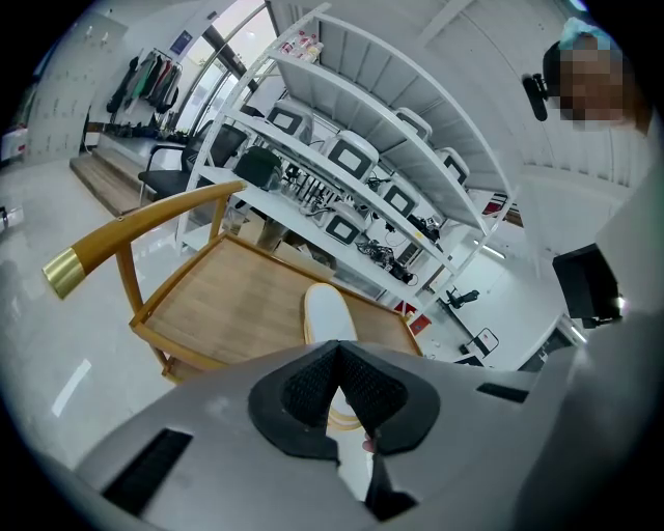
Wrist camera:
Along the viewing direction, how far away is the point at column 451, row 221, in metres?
1.415 m
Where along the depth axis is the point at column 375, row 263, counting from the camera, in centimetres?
129.9 cm
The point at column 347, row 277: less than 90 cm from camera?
no
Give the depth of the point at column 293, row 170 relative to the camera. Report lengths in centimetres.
525.7 cm
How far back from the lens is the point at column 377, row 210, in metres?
1.281 m
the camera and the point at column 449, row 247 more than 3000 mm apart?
no
